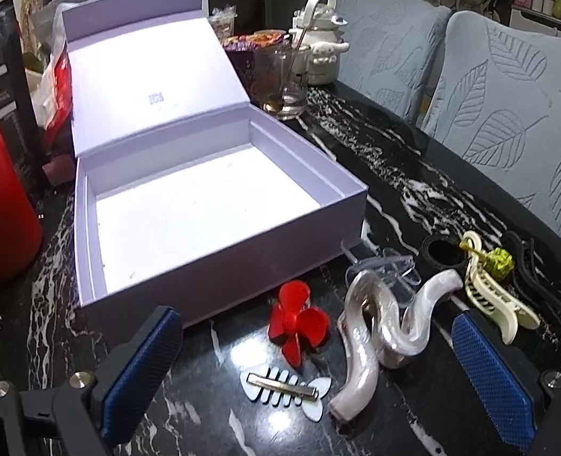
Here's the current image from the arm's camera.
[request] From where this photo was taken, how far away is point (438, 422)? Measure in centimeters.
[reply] Its depth is about 16.0 centimeters.
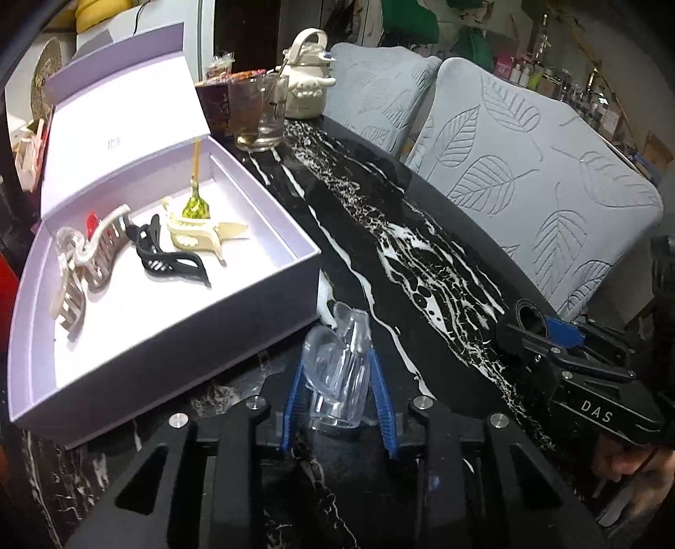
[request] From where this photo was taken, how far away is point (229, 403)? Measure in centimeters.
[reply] Its depth is about 12.7 centimeters.
